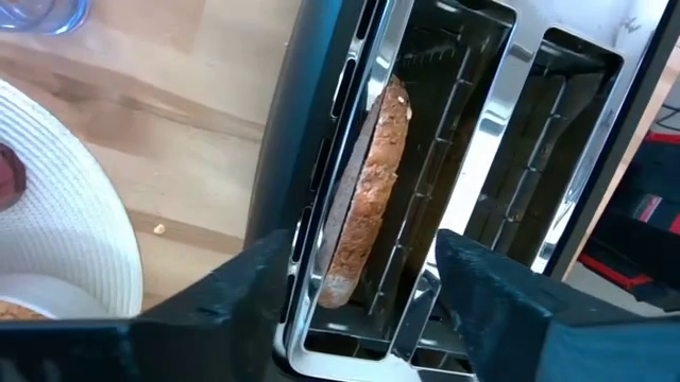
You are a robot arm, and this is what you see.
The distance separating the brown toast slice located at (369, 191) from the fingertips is 19mm.
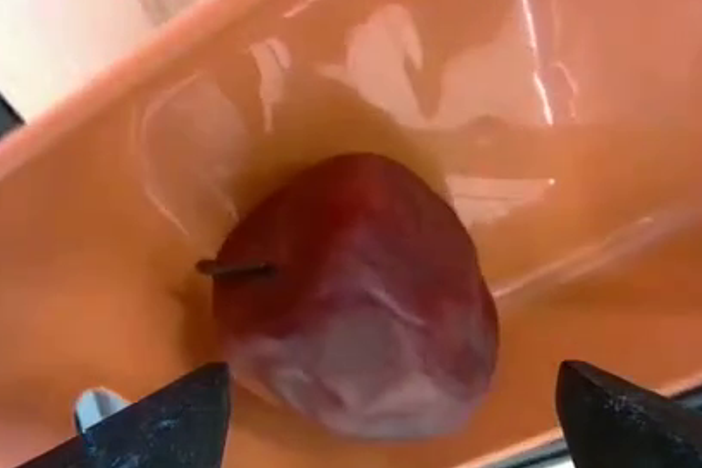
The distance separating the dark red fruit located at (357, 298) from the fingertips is 23mm.
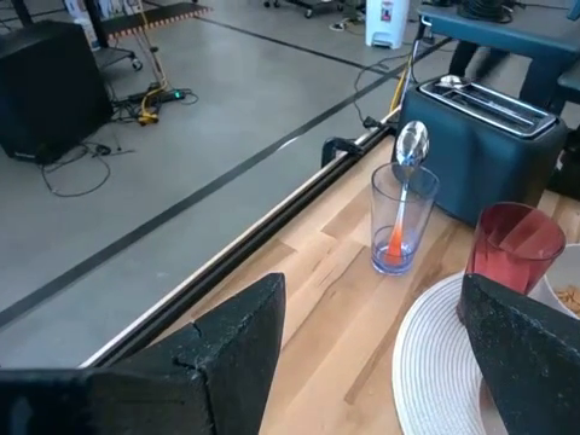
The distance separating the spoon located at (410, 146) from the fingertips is 437mm.
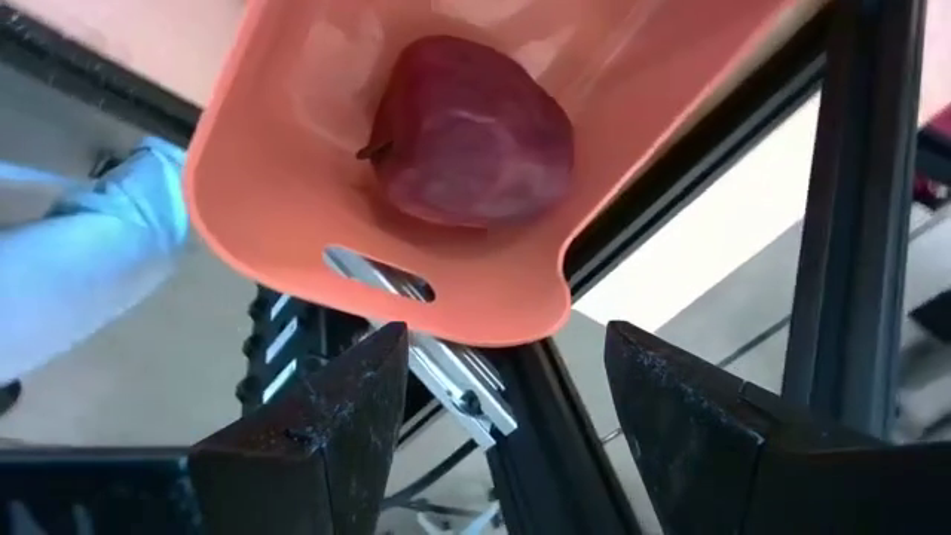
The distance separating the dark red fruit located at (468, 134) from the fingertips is 82mm.
